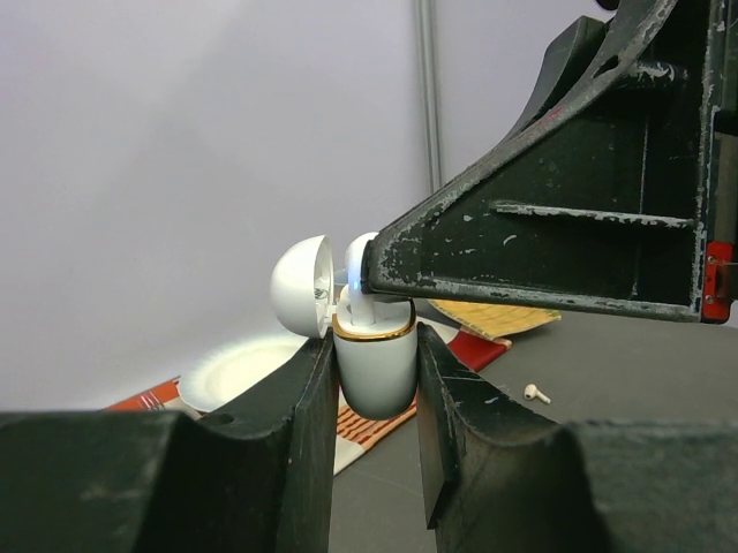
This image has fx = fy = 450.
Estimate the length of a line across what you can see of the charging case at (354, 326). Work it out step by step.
True size ≈ 5.4 cm
Endpoints: (305, 240), (402, 411)
Size in the image = √((402 - 305)² + (411 - 240)²) = 197 px
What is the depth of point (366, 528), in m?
0.393
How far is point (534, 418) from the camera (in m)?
0.076
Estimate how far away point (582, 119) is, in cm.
11.8
